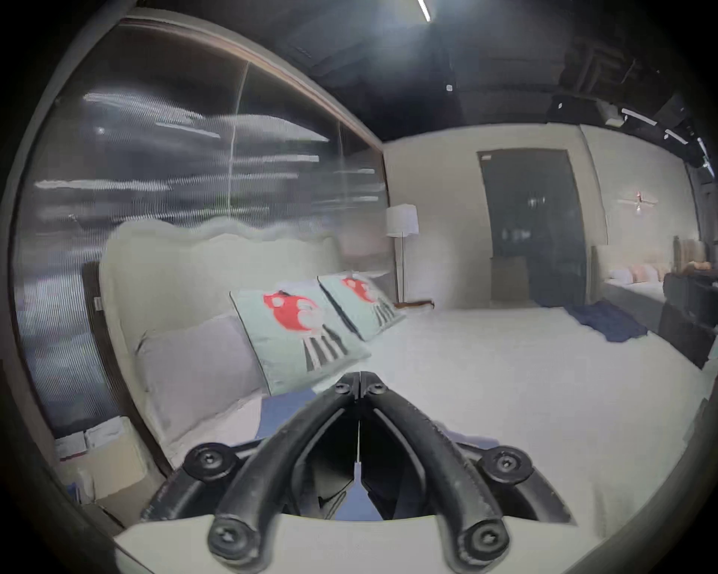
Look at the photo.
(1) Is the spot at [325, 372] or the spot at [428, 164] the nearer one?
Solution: Comparing the spot at [325, 372] and the spot at [428, 164], the smaller distance from the camera belongs to the spot at [325, 372].
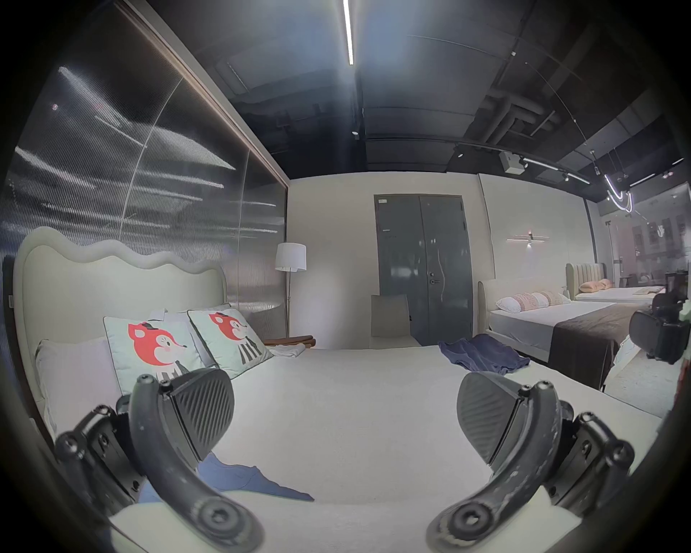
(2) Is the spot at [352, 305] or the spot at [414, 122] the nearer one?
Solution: Comparing the spot at [352, 305] and the spot at [414, 122], the smaller distance from the camera belongs to the spot at [414, 122].
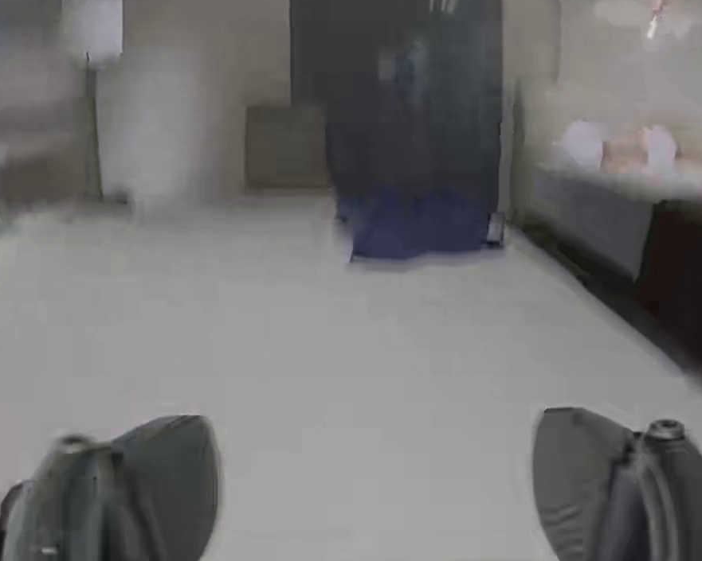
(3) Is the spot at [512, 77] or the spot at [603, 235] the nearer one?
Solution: Comparing the spot at [512, 77] and the spot at [603, 235], the smaller distance from the camera belongs to the spot at [603, 235].
